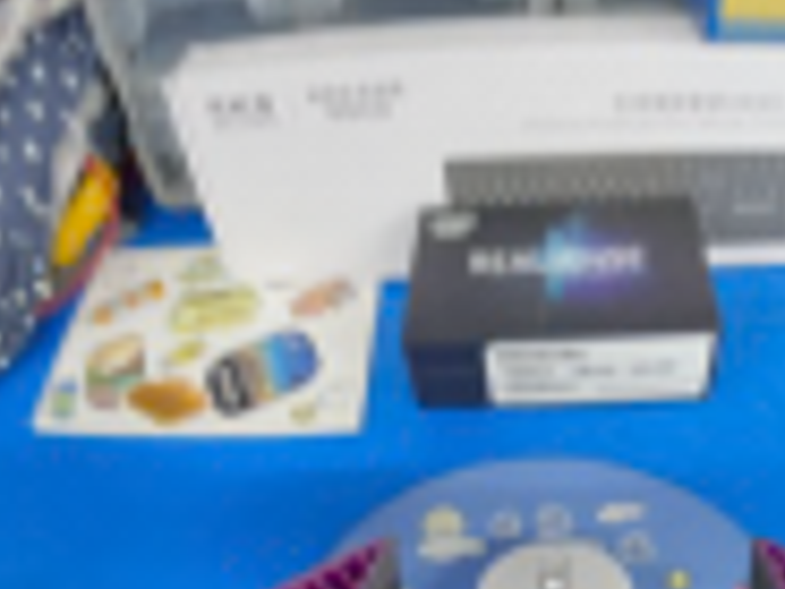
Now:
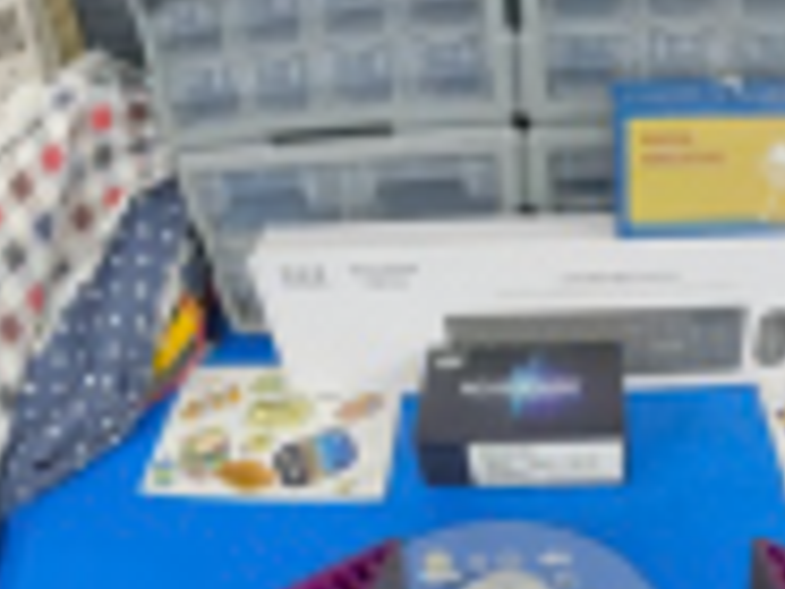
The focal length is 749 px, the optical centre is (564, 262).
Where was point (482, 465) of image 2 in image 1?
[503, 374]
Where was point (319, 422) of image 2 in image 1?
[268, 321]
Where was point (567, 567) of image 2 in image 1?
[637, 526]
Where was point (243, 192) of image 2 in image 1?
[164, 5]
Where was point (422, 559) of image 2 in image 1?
[421, 522]
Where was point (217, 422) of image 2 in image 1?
[133, 328]
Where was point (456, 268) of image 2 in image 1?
[462, 88]
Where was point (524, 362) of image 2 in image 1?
[562, 225]
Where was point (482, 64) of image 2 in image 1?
out of view
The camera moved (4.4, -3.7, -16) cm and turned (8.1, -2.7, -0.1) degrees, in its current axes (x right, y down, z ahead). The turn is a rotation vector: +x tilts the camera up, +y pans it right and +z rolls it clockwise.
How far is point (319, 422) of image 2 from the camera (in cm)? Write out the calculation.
In image 1: (268, 321)
Lens distortion: too large to triangulate
Depth by eye ≈ 56.1 cm
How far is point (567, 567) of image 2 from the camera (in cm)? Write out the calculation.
In image 1: (637, 526)
Lens distortion: too large to triangulate
Depth by eye ≈ 44.7 cm
